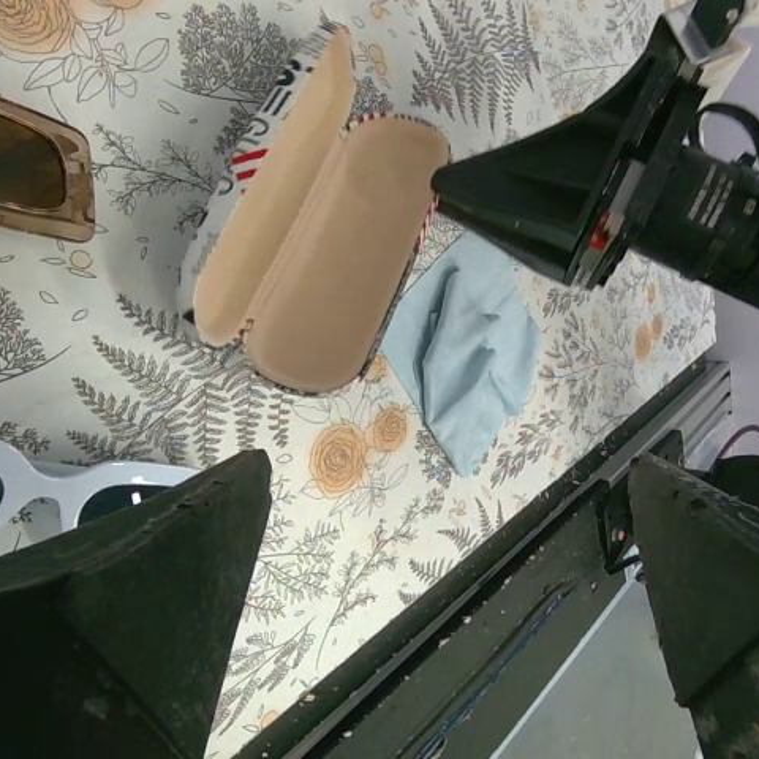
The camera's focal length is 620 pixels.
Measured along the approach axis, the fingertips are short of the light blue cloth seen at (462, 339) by 199 millimeters.
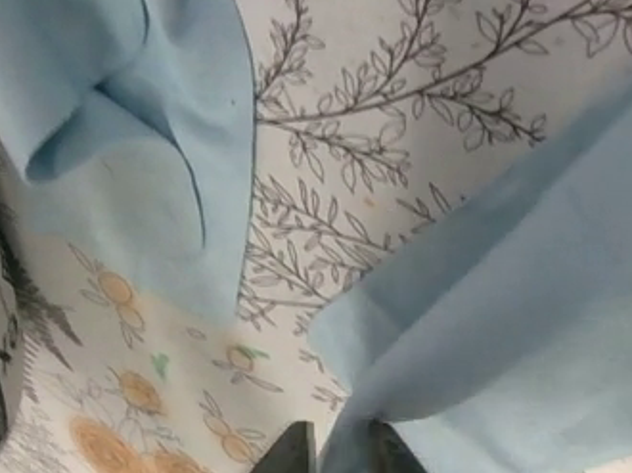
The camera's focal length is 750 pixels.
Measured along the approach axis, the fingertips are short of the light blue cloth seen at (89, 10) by 68 millimeters.
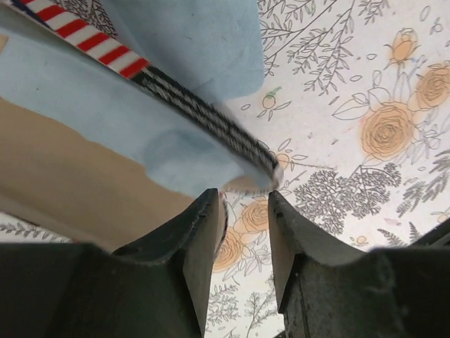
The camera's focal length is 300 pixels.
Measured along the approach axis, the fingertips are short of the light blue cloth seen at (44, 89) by 43 millimeters.
